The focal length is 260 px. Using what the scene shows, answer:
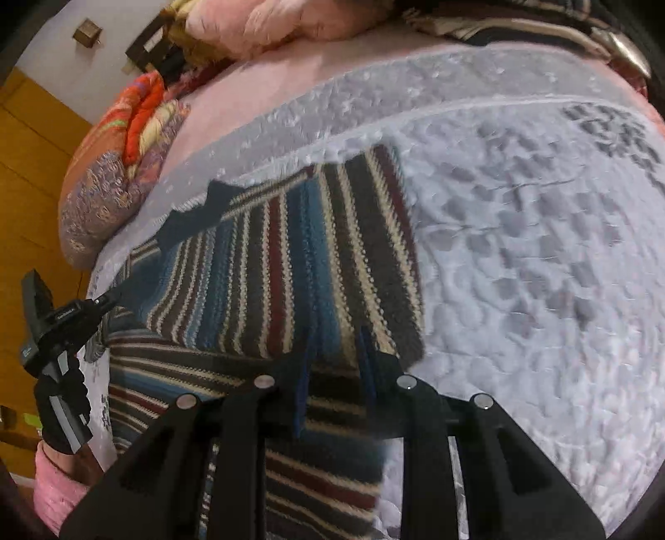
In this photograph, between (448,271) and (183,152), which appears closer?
(448,271)

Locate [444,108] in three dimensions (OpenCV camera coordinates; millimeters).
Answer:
(117, -174, 210)

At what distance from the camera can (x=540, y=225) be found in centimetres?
14.3

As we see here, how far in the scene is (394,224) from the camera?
164 millimetres

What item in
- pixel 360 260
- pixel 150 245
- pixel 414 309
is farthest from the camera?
pixel 150 245

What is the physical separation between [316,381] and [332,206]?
0.13 m

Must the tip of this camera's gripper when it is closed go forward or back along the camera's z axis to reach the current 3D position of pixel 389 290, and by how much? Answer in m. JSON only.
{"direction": "forward", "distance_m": 0.023}

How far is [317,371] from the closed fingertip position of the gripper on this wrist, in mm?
56

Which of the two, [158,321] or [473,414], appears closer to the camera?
[473,414]

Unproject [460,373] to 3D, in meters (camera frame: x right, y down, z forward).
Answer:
(0.081, 0.064, 0.141)

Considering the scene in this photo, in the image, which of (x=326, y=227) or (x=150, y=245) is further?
(x=150, y=245)

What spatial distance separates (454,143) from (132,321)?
1.659ft

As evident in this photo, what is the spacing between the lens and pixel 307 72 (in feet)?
1.21

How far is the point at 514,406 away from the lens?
0.383 feet

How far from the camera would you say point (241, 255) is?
0.23 metres

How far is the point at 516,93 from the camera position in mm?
179

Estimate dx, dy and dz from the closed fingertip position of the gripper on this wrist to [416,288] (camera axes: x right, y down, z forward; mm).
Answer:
(49, -27, 21)

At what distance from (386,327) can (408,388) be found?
2.79 inches

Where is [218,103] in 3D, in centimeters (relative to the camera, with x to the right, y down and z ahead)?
(-30.7, -45.3, 51.6)

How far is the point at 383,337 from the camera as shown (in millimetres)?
145

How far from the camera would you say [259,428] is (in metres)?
0.06

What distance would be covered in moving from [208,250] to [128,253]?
14.25 inches

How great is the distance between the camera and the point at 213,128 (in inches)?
17.66

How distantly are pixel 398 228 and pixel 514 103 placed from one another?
0.22 metres

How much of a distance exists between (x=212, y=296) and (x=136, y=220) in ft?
1.50

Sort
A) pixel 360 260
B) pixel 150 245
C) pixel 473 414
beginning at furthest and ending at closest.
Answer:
1. pixel 150 245
2. pixel 360 260
3. pixel 473 414

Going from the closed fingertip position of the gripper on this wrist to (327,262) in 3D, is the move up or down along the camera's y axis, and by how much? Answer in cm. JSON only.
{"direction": "up", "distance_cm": 4.4}
